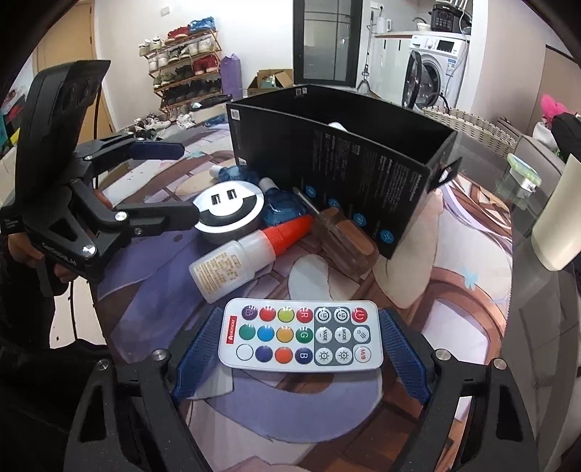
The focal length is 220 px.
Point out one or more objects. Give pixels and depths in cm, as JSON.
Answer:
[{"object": "glue bottle", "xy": [232, 263], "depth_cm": 12.3}, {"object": "remote", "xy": [301, 336], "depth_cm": 10.9}]

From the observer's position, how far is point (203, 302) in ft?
0.416

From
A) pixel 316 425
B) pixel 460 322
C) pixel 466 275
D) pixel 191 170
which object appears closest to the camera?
pixel 316 425

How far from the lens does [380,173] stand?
11.0 centimetres

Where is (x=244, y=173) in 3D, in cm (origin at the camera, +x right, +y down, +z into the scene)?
(-5.1, -7.2, 19.0)

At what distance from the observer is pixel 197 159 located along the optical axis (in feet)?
0.779

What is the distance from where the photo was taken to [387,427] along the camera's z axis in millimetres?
82

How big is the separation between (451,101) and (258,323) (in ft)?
4.495

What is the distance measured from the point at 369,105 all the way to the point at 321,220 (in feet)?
0.496

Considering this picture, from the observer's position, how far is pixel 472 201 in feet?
0.645

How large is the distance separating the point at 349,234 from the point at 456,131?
0.481 feet

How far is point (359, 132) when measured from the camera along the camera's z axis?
21.6 cm

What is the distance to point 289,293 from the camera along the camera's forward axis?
0.433ft

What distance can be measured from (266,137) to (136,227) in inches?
4.50

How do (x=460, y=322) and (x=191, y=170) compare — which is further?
(x=191, y=170)

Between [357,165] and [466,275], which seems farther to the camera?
[466,275]

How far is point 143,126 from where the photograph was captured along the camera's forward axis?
4.844 feet

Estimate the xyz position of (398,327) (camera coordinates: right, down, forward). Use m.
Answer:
(0.045, 0.035, 0.091)
